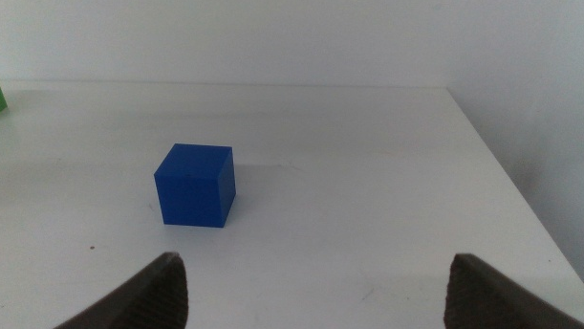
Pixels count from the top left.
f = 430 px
Can you tell how far the spot at (397, 289) is from the camera, in centimeters?

30.6

Find the depth of the blue cube located at (195, 186). Use centimeters.

33.7

Which object lies further away from the lens, the spot at (354, 136) or the spot at (420, 277)?

spot at (354, 136)

how far away is the spot at (10, 18) from the camera in this shot
Use centimeters.

60.4

What distance is the spot at (296, 105) from the camera at, in centimeters?

57.8

What's the range from the camera to the spot at (407, 159), in centimeters?

46.2

From where this photo was taken, how far away is the spot at (41, 242), in centimeters?

34.2

How far is the spot at (296, 105) to the blue cube located at (195, 186), in centimeters?

27.2

